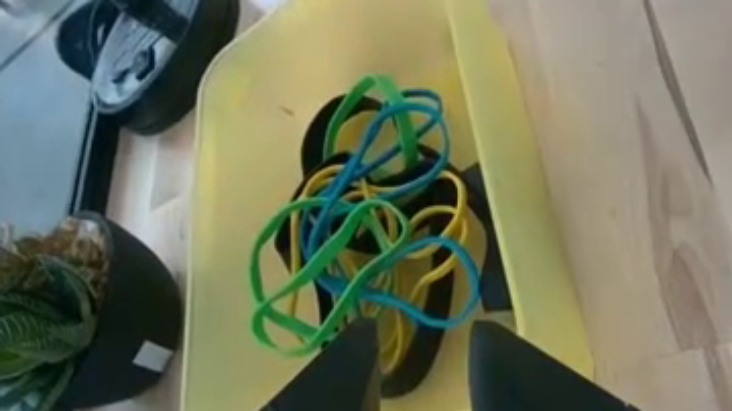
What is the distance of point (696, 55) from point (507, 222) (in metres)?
0.106

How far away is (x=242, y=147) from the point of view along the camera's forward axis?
29.8cm

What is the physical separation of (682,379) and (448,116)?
14.0 cm

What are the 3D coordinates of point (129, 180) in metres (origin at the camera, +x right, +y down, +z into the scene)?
(-0.162, -0.017, 0.450)

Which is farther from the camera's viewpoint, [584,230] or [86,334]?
[86,334]

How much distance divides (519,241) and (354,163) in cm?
9.6

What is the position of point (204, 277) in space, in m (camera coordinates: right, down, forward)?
(-0.061, 0.028, 0.249)

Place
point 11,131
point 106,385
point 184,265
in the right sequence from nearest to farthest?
1. point 106,385
2. point 184,265
3. point 11,131

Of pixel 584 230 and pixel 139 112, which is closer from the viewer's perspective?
pixel 584 230

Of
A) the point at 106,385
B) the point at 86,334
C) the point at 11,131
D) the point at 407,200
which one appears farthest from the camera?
the point at 11,131

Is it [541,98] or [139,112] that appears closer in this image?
[541,98]

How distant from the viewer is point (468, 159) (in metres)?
0.266

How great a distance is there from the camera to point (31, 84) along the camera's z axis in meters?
3.266

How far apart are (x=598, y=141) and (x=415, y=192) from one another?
0.068m

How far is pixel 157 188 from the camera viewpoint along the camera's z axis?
42.2 centimetres

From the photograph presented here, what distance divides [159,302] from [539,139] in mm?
200

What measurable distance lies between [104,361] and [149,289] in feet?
0.136

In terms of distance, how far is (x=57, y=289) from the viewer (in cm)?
28.2

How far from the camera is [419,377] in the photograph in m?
0.237

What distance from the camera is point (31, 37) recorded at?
11.641 feet

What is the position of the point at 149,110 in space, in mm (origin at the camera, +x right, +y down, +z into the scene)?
(-141, -61, 430)

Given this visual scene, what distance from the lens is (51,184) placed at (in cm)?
267.4

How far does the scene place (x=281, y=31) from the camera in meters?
0.290
